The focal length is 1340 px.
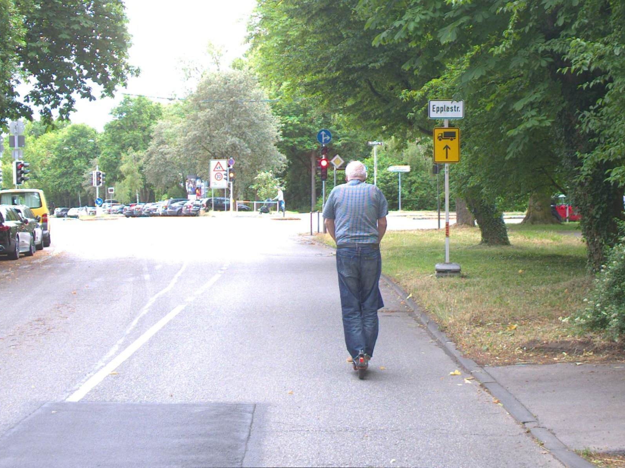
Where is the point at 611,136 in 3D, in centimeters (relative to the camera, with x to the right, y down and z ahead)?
(352, -114, 1579)

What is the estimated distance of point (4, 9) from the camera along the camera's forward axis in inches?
961

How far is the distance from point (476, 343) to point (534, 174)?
393 inches

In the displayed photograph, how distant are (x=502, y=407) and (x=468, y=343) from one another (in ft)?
13.1

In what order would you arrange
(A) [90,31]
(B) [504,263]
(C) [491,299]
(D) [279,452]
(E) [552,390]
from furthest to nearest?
(A) [90,31], (B) [504,263], (C) [491,299], (E) [552,390], (D) [279,452]

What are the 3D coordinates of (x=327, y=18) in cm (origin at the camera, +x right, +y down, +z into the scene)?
(36, -505, 3154)

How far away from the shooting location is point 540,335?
1418 cm

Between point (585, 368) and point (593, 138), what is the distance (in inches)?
262

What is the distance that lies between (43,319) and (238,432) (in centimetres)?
876

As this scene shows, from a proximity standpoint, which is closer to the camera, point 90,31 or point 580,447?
point 580,447

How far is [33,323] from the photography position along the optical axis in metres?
16.6

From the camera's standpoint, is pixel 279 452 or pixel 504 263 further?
pixel 504 263

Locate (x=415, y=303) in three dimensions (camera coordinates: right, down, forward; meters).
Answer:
(1.56, 1.05, 20.38)

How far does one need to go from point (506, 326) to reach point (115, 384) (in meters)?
5.43

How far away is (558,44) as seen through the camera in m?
17.6

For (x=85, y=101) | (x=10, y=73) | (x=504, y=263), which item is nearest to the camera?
(x=10, y=73)

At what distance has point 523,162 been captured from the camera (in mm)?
25821

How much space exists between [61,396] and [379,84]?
25057 mm

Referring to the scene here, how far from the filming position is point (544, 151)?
77.8ft

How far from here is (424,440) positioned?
8830 millimetres

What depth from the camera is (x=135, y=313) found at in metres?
18.0

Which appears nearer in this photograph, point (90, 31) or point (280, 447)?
point (280, 447)

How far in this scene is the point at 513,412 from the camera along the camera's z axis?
1004 centimetres
